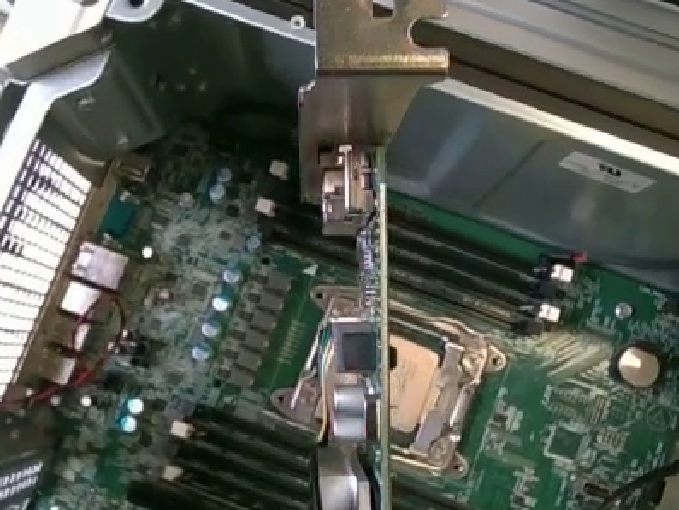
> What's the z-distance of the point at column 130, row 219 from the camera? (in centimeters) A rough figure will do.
I'd estimate 34 centimeters.
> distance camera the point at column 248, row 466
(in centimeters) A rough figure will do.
The point at column 248, row 466 sits about 32 centimeters away.
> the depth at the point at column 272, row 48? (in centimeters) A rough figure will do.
22 centimeters, roughly.
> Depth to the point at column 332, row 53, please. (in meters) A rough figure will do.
Its depth is about 0.11 meters.
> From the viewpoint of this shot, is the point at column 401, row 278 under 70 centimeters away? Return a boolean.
true
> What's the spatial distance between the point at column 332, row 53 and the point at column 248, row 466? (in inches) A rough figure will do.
roughly 10 inches
